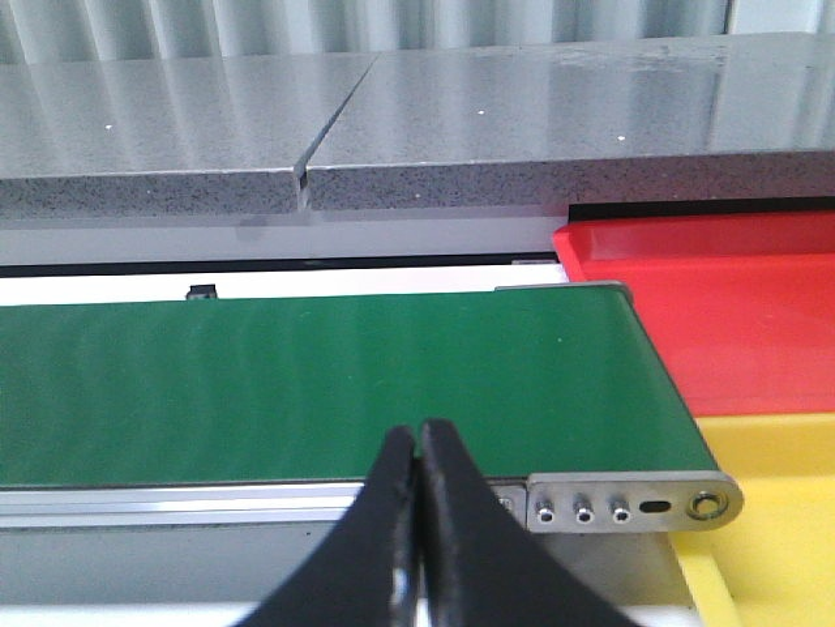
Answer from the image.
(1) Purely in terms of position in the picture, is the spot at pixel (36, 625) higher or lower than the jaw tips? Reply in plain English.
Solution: The spot at pixel (36, 625) is lower in the picture.
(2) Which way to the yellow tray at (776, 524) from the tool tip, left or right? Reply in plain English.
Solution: To center on the yellow tray at (776, 524), the arm must translate right.
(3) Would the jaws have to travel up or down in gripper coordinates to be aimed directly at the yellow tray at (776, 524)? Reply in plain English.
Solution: In the gripper frame, pointing straight at the yellow tray at (776, 524) requires the gripper to move down.
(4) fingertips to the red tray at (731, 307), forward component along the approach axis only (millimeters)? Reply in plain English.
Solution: For the fingertips to be even with the red tray at (731, 307), the arm must advance 352 mm.
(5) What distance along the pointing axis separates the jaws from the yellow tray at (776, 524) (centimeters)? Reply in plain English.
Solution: The fingertips would come level with the yellow tray at (776, 524) after a forward move of 15.4 cm.
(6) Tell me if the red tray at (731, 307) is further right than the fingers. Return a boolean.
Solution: True
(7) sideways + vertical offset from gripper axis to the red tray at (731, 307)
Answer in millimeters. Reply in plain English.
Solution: To line the gripper up with the red tray at (731, 307) in its own frame, it should move 231 mm right and 104 mm down.
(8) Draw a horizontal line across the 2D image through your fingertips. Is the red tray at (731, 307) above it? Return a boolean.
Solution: True.
